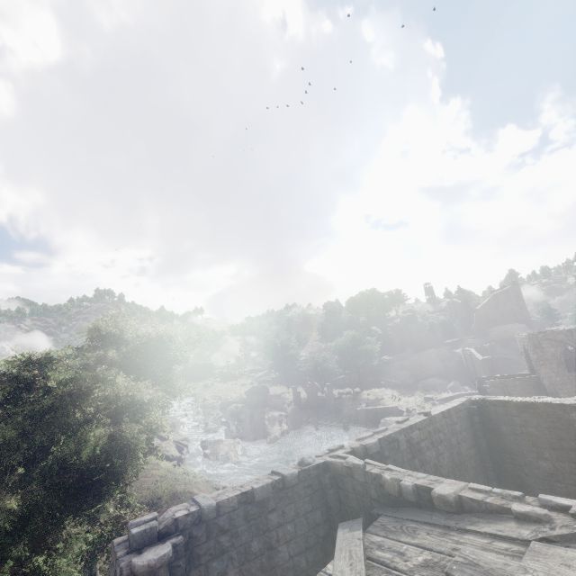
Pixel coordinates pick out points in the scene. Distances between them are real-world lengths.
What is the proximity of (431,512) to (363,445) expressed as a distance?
3.90m

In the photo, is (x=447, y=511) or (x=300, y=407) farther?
(x=300, y=407)

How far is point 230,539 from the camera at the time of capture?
7.34 meters

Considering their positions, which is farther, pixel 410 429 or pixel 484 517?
pixel 410 429

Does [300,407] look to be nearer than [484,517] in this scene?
No

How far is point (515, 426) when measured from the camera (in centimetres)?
1320

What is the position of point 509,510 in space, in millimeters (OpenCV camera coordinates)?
(4180, 4197, 5426)

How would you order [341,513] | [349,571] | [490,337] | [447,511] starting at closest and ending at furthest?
[349,571]
[447,511]
[341,513]
[490,337]

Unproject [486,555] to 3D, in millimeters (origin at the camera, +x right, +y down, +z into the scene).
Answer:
(3141, 4238, 4559)

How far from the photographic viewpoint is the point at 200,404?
6919 cm

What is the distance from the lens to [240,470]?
1394 inches

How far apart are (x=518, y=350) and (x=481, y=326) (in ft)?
33.8

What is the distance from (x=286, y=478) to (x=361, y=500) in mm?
2221

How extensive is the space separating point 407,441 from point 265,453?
3585 centimetres

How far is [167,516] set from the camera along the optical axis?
23.2 ft

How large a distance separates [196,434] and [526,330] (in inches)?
2769

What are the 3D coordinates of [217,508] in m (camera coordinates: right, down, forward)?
(-1.81, 5.66, 7.37)

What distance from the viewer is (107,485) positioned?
10.3m

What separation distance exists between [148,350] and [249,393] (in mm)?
46861

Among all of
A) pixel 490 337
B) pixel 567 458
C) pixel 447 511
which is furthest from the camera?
pixel 490 337

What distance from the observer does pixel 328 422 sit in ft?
153

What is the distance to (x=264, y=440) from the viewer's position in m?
47.5

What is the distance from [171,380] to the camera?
21859 millimetres
